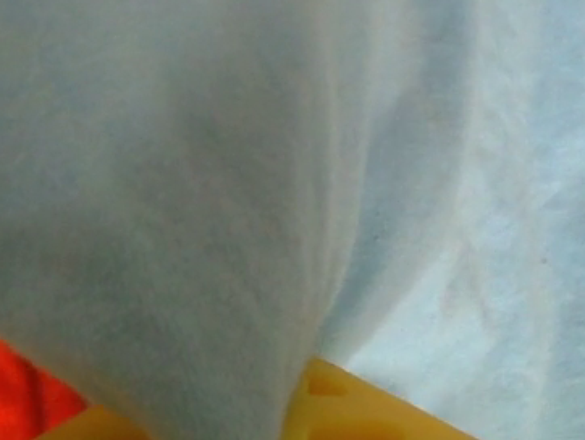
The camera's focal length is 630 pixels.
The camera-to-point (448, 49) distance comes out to 17.7 centimeters.
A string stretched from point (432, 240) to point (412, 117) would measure 3.5 centimeters.
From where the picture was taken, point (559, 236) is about 19.1 centimeters away.
